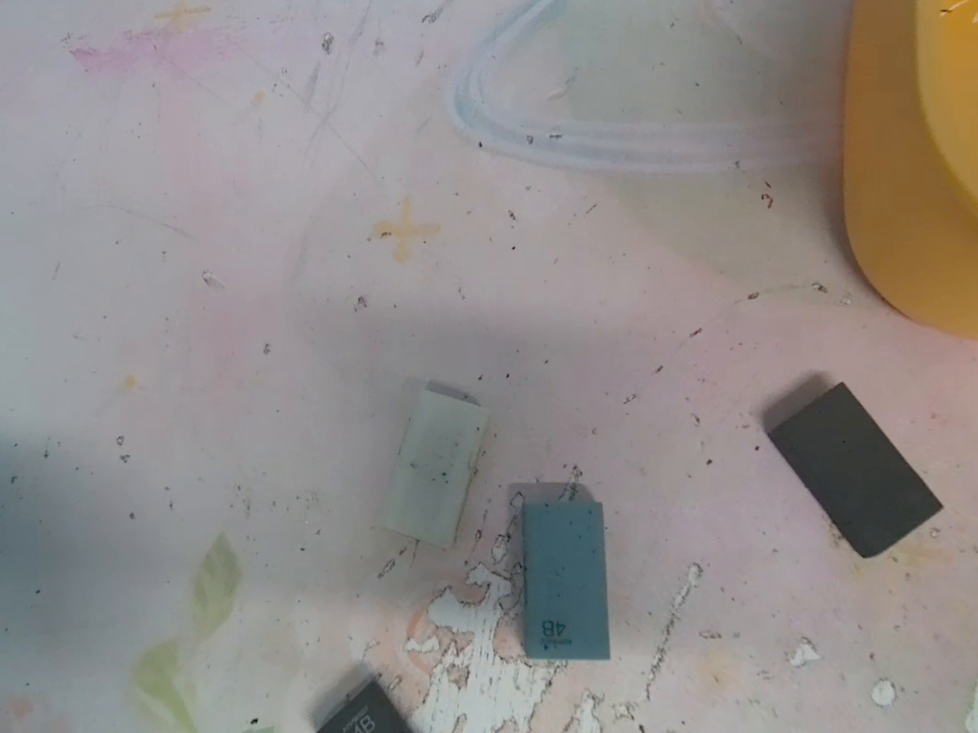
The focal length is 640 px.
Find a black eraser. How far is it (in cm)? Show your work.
Location: (877, 499)
Edges: (816, 499), (891, 443)
Apparent size = √((891 − 816)² + (499 − 443)²) = 94 px
Actual size ≈ 2.7 cm
Distance = focal length × actual size ÷ apparent size = 640 × 2.7 ÷ 94 = 18.4 cm
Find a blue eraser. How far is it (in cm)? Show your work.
Location: (564, 527)
Edges: (525, 581), (605, 579)
Apparent size = √((605 − 525)² + (581 − 579)²) = 80 px
Actual size ≈ 2.4 cm
Distance = focal length × actual size ÷ apparent size = 640 × 2.4 ÷ 80 = 19.2 cm
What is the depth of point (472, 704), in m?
0.199
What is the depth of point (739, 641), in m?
0.194
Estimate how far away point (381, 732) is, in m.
0.191
